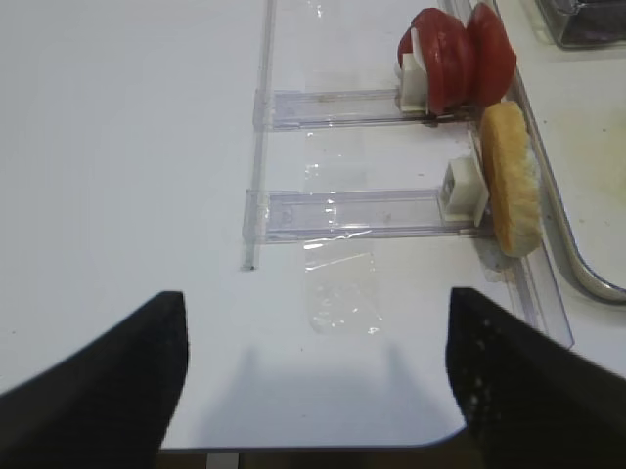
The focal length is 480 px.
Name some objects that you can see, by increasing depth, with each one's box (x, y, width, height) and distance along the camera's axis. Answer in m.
- bread slice: [480, 102, 62, 155], 0.236 m
- white plastic block: [440, 147, 49, 80], 0.290 m
- red tomato slice: [468, 3, 48, 104], 0.323 m
- red tomato slice: [439, 16, 36, 91], 0.326 m
- red tomato slice: [413, 9, 34, 106], 0.341 m
- clear acrylic rack: [243, 0, 330, 347], 0.357 m
- white plastic block: [400, 28, 28, 84], 0.358 m
- red tomato slice: [397, 28, 16, 39], 0.364 m

